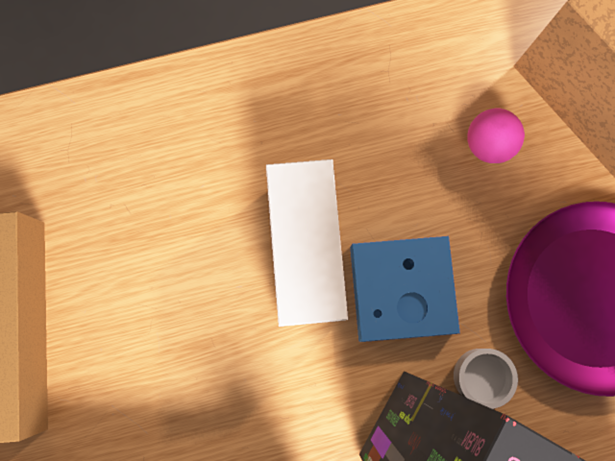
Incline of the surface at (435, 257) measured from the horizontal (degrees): 0
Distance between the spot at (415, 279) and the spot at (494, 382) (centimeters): 9.3
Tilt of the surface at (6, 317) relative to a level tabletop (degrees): 0
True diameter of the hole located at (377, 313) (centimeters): 0.6
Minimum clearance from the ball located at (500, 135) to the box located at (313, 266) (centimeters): 10.6
